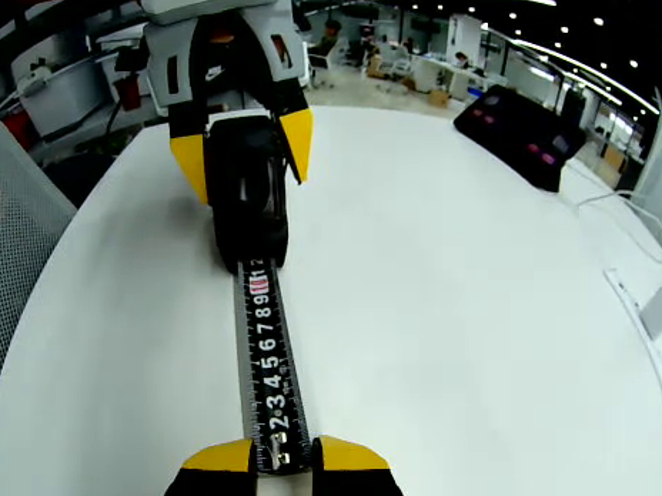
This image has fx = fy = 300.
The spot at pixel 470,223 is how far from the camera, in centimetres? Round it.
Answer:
26 cm
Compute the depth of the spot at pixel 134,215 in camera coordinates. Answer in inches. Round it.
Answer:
9 in
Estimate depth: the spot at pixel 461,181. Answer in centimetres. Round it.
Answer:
32 cm
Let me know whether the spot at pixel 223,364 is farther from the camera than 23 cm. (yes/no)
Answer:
No
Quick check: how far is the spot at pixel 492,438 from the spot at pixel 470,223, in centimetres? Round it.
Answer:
19 cm
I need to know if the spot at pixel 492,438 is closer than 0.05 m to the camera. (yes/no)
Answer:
No
